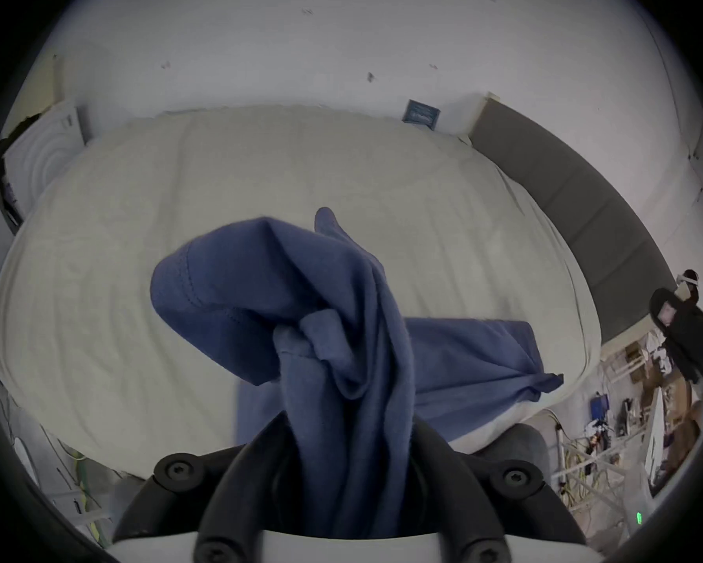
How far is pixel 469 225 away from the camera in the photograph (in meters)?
0.42

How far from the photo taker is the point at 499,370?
23.8 cm

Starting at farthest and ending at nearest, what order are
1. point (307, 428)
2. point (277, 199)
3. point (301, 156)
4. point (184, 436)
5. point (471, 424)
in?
point (301, 156)
point (277, 199)
point (471, 424)
point (184, 436)
point (307, 428)

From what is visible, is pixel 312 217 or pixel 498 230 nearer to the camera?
pixel 312 217

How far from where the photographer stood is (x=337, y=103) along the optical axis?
83.1cm

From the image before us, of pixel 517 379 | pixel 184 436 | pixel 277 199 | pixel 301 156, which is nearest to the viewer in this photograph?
pixel 184 436

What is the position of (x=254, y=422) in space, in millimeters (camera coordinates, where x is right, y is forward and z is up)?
(-91, 170, -132)

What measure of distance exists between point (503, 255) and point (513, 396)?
0.29 m

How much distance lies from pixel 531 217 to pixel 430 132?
0.60 meters

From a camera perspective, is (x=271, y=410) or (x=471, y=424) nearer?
(x=271, y=410)

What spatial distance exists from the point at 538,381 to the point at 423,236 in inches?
12.04

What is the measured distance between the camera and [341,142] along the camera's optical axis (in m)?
0.52

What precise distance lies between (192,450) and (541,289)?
2.121 ft

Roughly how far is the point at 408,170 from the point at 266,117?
0.50m

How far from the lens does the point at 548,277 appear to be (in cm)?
41.1

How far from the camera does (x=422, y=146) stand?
2.126 ft

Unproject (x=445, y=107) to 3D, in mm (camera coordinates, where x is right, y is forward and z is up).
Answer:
(480, 858, 901)

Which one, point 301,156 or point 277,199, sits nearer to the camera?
point 277,199

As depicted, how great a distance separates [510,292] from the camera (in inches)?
13.81

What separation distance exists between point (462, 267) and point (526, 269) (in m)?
0.21

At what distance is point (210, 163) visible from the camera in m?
0.36

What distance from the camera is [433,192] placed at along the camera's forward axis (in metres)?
0.46

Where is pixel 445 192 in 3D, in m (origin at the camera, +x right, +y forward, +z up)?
(0.221, 0.471, 0.209)
